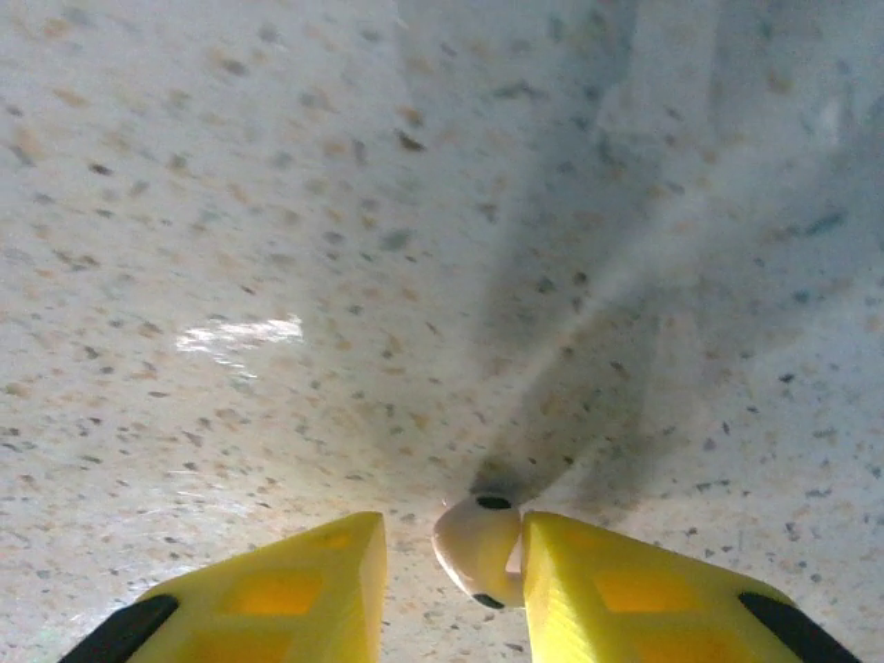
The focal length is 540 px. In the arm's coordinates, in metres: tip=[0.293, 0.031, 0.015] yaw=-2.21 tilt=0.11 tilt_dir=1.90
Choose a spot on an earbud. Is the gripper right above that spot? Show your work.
Earbud: at (477, 532)
Spot straight below the gripper: (452, 537)
Offset right in the picture ~ 0.005 m
Offset up in the picture ~ 0.002 m
Picture right, in the arm's axes = (cos(yaw), sin(yaw)) = (cos(-2.21), sin(-2.21)) = (-0.597, -0.803)
Picture up, in the arm's axes = (-sin(yaw), cos(yaw)) = (0.803, -0.597)
Move = offset right * picture right + offset up * picture up = 0.005 * (-0.597, -0.803) + 0.002 * (0.803, -0.597) = (-0.001, -0.005) m
Goal = tip + move = (0.293, 0.031) + (-0.001, -0.005) = (0.292, 0.026) m
Distance to move = sqrt((-0.001)**2 + (-0.005)**2) = 0.005 m
Lined up (within 0.02 m)? 0.005 < 0.02, so yes
